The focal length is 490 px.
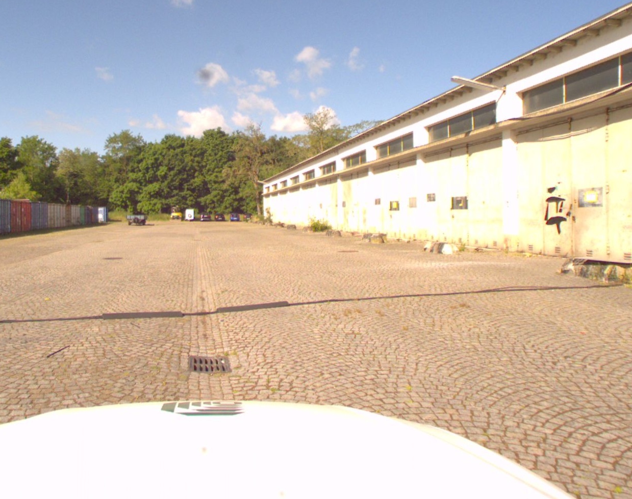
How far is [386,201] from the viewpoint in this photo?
26.8 meters

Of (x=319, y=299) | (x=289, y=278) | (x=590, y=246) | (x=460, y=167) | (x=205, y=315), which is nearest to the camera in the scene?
(x=205, y=315)

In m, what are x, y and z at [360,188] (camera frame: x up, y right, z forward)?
(3.63, 2.27, 30.63)

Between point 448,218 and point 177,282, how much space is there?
13.1m

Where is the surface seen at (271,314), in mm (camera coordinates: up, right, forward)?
(-944, -723, 7451)

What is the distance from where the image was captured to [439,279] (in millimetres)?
10809

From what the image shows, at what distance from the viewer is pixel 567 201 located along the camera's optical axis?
15.0 metres

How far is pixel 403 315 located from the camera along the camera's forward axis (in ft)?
24.4

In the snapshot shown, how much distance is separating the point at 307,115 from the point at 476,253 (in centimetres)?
6252

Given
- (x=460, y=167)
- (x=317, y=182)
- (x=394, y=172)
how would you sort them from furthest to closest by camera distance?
(x=317, y=182) → (x=394, y=172) → (x=460, y=167)

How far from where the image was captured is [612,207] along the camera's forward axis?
44.5 feet

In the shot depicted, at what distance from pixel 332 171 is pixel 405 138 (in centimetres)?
1226

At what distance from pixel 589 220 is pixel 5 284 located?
14005 mm

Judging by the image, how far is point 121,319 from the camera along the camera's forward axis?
6.72 m

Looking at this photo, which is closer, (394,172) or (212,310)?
(212,310)

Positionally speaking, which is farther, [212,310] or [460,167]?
[460,167]

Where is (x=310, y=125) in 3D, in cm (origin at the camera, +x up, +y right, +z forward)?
(1841, -133, 7519)

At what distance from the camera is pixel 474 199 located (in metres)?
19.2

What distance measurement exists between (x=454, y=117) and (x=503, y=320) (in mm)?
14512

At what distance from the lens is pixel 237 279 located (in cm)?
1116

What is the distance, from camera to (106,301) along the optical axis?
7.97 meters

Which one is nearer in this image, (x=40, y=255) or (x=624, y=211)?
(x=624, y=211)

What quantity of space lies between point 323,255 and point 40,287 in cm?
930
